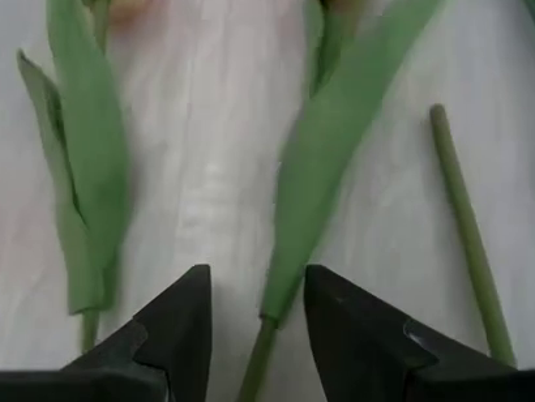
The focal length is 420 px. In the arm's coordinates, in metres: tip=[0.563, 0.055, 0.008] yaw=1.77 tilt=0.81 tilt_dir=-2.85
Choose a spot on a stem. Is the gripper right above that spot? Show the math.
Stem: pixel (452, 170)
Spot straight below the gripper: (258, 286)
Gap right in the picture ≈ 0.055 m
Gap up in the picture ≈ 0.029 m
Picture right, in the arm's axes = (cos(yaw), sin(yaw)) = (cos(1.77), sin(1.77)) = (-0.198, 0.980)
Picture up, in the arm's axes = (-sin(yaw), cos(yaw)) = (-0.980, -0.198)
Move = gap right * picture right + gap up * picture up = 0.055 * (-0.198, 0.980) + 0.029 * (-0.980, -0.198) = (-0.039, 0.048) m
Target = tip + move = (0.563, 0.055) + (-0.039, 0.048) = (0.524, 0.103) m
Length of the move = sqrt((-0.039)^2 + 0.048^2) = 0.062 m
Lined up (within 0.02 m)? 0.062 >= 0.02, so no
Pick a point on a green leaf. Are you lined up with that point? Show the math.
Green leaf: pixel (341, 110)
Spot straight below the gripper: (258, 286)
Gap right in the picture ≈ 0.028 m
Gap up in the picture ≈ 0.052 m
Picture right, in the arm's axes = (cos(yaw), sin(yaw)) = (cos(1.77), sin(1.77)) = (-0.198, 0.980)
Picture up, in the arm's axes = (-sin(yaw), cos(yaw)) = (-0.980, -0.198)
Move = gap right * picture right + gap up * picture up = 0.028 * (-0.198, 0.980) + 0.052 * (-0.980, -0.198) = (-0.057, 0.017) m
Target = tip + move = (0.563, 0.055) + (-0.057, 0.017) = (0.506, 0.072) m
Length of the move = sqrt((-0.057)^2 + 0.017^2) = 0.059 m
Lined up (within 0.02 m)? 0.059 >= 0.02, so no
